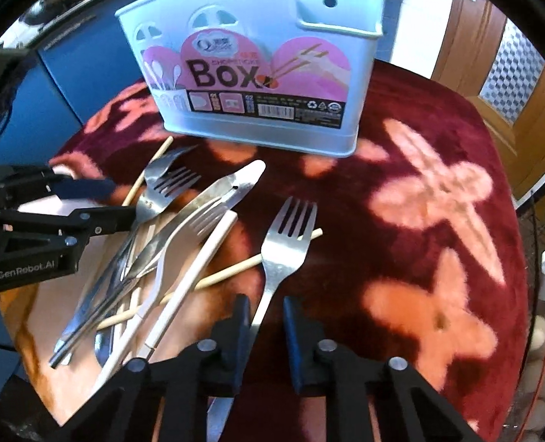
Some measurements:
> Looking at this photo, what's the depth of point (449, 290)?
114 millimeters
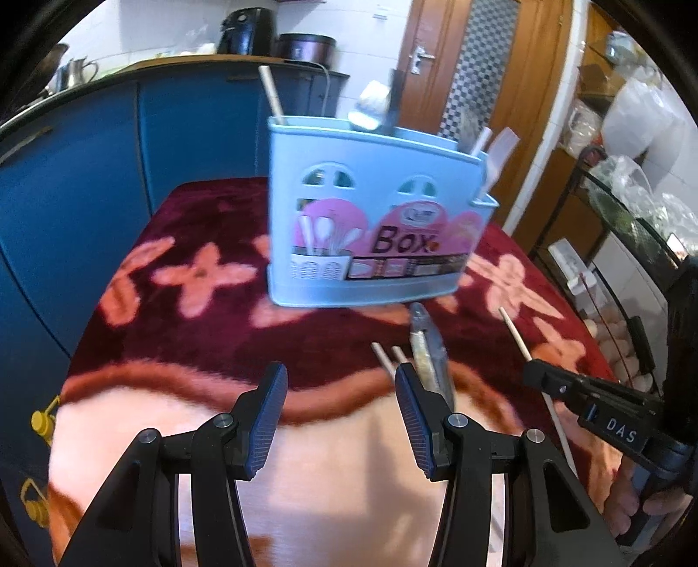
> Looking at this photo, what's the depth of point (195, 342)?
172 millimeters
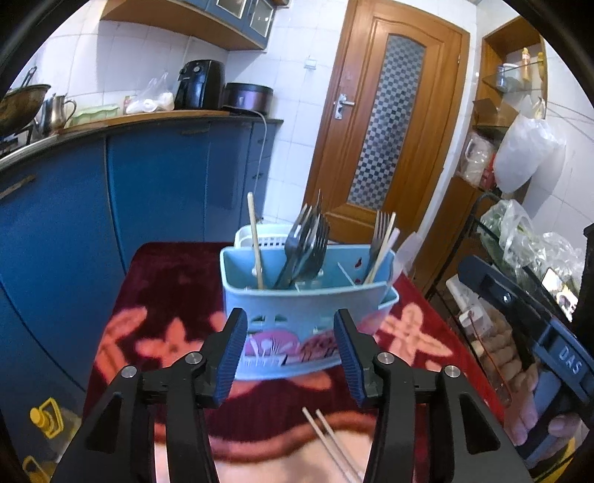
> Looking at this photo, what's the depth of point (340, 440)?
177 millimeters
